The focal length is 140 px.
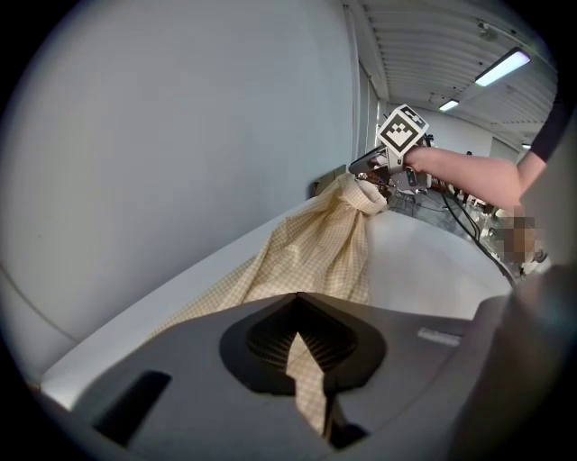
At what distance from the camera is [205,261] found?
0.246m

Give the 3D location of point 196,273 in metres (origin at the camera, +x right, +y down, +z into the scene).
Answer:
(-0.181, 0.085, 0.221)

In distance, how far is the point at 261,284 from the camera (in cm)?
16.6

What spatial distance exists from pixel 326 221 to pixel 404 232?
0.178 meters

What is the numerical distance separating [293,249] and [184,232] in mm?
269

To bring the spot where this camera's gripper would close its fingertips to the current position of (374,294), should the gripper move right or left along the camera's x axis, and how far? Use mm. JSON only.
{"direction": "right", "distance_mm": 104}

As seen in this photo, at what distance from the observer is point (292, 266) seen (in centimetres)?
18.8

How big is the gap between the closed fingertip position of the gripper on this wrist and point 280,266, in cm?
8.4

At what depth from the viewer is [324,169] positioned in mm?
762

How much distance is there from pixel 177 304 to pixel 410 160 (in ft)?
1.628

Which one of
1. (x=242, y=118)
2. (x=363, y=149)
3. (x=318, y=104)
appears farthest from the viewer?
(x=363, y=149)

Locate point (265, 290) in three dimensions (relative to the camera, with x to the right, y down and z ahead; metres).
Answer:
(-0.032, 0.076, 0.158)

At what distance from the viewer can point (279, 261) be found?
0.198m

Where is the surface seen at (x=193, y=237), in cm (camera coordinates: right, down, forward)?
(-24.7, 2.1, 29.9)

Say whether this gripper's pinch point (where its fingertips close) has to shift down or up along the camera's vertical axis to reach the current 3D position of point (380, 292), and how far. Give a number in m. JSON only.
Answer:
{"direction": "down", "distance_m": 0.034}

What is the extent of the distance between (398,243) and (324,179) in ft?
2.056

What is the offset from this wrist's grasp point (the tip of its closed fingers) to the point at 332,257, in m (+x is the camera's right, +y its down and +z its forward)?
(0.056, -0.009, 0.096)

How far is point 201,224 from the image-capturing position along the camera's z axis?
12.17 inches

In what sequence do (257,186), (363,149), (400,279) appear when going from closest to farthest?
(400,279) < (257,186) < (363,149)

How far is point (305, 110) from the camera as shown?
47.5 centimetres

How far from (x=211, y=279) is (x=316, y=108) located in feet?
2.602

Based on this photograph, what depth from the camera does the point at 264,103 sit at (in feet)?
1.072

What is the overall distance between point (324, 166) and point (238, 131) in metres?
0.571

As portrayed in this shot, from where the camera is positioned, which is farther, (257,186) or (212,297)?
(257,186)

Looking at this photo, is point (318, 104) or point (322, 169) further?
point (322, 169)

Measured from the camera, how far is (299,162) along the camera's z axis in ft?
1.844

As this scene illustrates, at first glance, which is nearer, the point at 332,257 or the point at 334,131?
the point at 332,257
